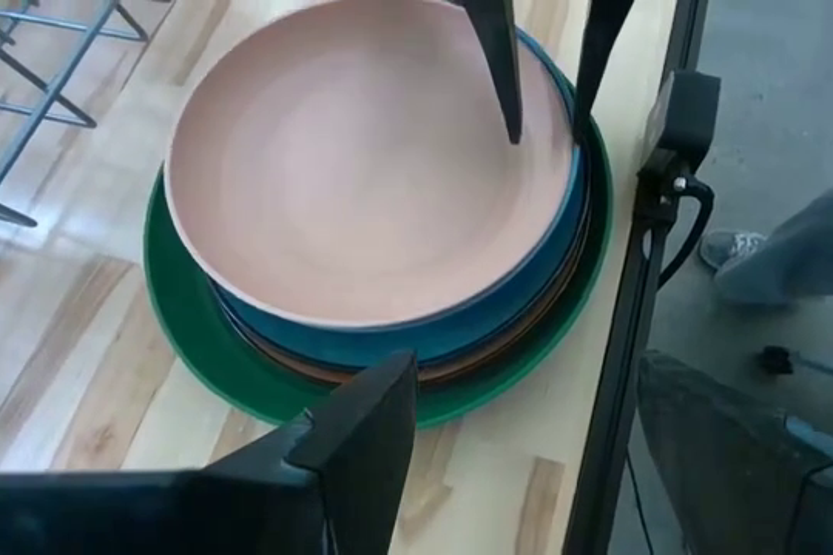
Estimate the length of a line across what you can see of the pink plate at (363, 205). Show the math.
Actual size ≈ 19.4 cm
Opposite edges: (165, 164), (571, 164)
Size in pixels = 571 - 165 = 406 px
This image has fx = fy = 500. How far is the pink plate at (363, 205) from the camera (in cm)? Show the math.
Distance from the camera = focal length · actual size / size in pixels = 500 · 19.4 / 406 = 23.9 cm
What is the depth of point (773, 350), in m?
1.017
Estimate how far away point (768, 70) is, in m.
1.263
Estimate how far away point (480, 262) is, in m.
0.227
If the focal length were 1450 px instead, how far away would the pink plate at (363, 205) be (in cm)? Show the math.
Distance from the camera = focal length · actual size / size in pixels = 1450 · 19.4 / 406 = 69.3 cm
